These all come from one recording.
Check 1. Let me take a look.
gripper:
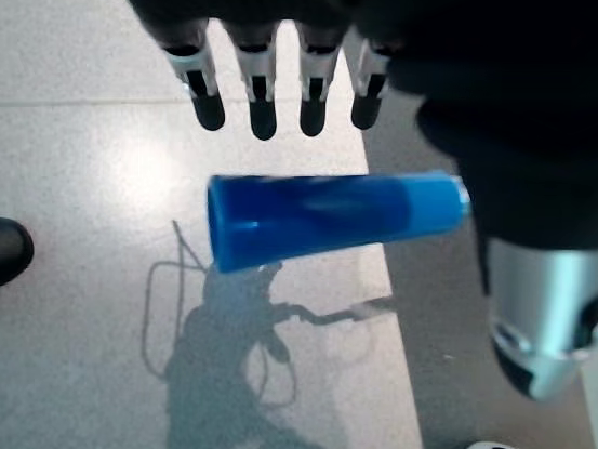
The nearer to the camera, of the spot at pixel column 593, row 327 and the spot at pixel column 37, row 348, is the spot at pixel column 593, row 327.
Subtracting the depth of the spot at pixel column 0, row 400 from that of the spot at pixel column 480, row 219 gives -23 cm.
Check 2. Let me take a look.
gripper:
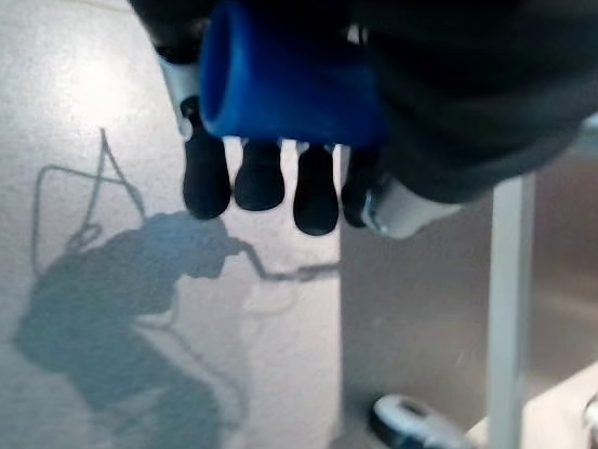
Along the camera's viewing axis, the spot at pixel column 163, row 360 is 39 cm out.
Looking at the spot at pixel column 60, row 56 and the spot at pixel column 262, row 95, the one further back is the spot at pixel column 60, row 56.
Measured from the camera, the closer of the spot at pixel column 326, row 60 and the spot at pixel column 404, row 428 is the spot at pixel column 326, row 60.
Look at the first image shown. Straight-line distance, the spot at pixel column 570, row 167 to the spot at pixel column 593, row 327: 7 cm.
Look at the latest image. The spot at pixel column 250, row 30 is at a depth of 8 cm.
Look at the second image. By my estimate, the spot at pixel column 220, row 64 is 9 cm from the camera.
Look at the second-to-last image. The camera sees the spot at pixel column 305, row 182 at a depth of 12 cm.
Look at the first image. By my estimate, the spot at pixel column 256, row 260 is 11 cm from the camera.
